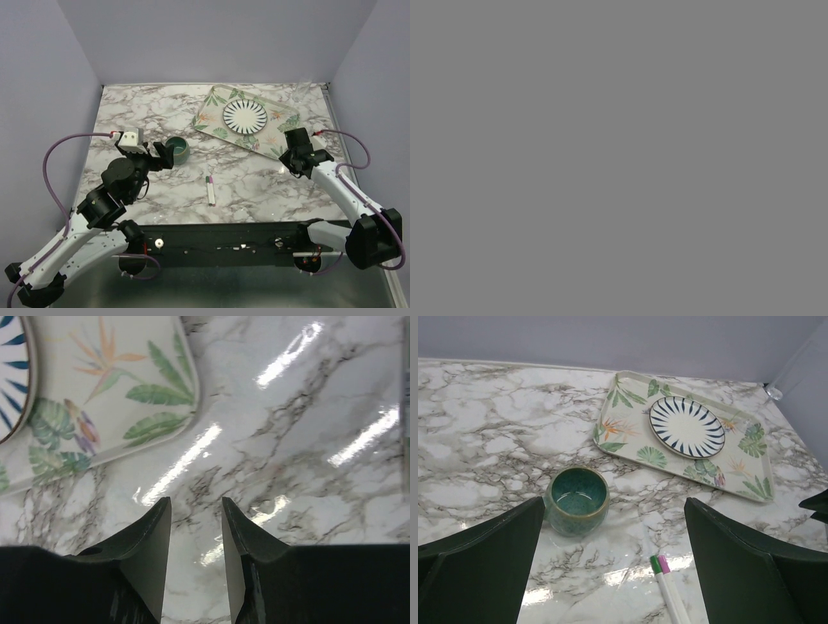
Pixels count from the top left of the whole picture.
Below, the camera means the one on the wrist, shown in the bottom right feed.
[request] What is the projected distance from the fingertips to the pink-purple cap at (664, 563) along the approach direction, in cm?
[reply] Approx. 7.7 cm.
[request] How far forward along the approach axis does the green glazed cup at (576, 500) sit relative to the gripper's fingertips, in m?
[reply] Close to 0.174 m.
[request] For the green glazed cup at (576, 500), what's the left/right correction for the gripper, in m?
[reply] It comes to 0.081 m to the left.
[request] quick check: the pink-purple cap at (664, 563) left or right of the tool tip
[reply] The pink-purple cap at (664, 563)? right.
